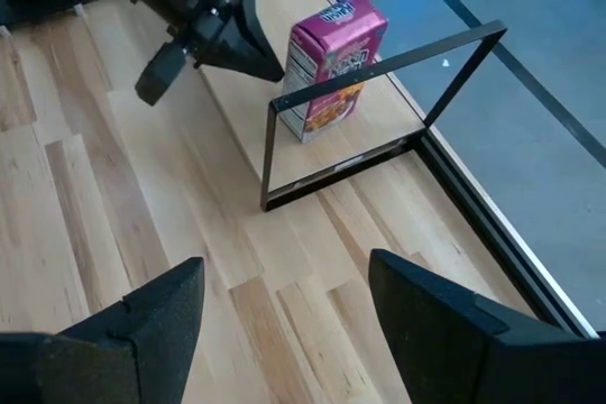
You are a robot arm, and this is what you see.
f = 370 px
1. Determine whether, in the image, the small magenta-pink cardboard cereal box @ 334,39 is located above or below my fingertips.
Above.
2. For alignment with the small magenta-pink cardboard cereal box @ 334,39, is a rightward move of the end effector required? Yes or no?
Yes.
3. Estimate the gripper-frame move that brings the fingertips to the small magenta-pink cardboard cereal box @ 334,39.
Right by 5.2 centimeters / up by 7.5 centimeters / forward by 21.5 centimeters.
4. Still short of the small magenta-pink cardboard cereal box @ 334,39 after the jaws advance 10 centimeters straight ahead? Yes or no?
Yes.
